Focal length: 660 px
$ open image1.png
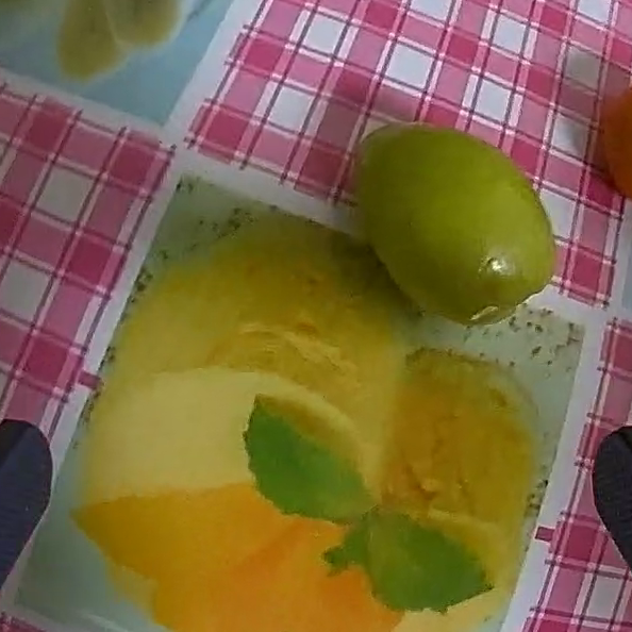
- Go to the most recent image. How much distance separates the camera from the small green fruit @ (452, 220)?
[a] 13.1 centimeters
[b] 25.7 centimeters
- a
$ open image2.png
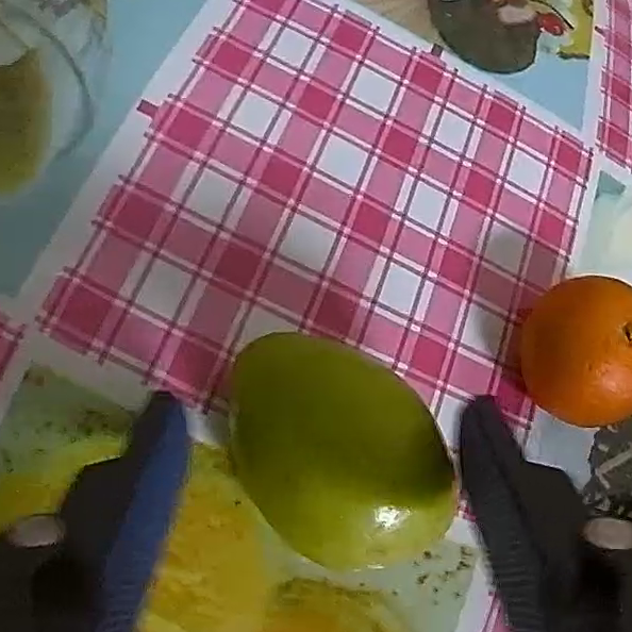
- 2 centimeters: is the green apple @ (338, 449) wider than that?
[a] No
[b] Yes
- b
